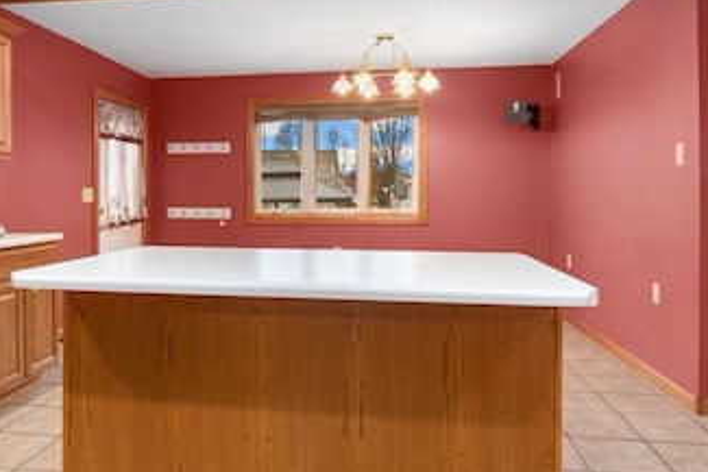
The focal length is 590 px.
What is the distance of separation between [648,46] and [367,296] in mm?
3055

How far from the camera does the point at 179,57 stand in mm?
5168

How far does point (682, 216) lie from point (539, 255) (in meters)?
2.59

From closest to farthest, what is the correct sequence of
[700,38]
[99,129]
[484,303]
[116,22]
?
[484,303]
[700,38]
[116,22]
[99,129]

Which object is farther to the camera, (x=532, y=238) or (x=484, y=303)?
(x=532, y=238)

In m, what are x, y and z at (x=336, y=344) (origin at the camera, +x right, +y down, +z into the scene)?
(-0.06, 0.32, 1.81)

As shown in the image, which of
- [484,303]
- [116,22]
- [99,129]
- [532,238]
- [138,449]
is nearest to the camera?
[484,303]

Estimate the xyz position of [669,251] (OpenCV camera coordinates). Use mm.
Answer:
(1773, 71, 3523)

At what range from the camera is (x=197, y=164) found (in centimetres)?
612

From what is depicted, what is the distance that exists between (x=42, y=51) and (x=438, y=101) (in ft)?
11.7

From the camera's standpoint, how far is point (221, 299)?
1.82 metres

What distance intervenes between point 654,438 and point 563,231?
2680 millimetres

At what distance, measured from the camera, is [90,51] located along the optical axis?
475 centimetres

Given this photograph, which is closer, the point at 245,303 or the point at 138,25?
the point at 245,303

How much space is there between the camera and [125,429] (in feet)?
6.19

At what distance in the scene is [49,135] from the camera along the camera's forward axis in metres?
4.17

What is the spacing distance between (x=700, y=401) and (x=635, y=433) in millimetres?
513

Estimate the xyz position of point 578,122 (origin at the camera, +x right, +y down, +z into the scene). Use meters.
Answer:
(1.82, -0.95, 4.98)

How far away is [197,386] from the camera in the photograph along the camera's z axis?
185 centimetres

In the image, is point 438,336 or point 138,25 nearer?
point 438,336

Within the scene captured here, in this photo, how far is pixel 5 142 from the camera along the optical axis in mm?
3349

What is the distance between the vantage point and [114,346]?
1.86 m

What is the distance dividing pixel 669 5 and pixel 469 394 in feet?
9.12
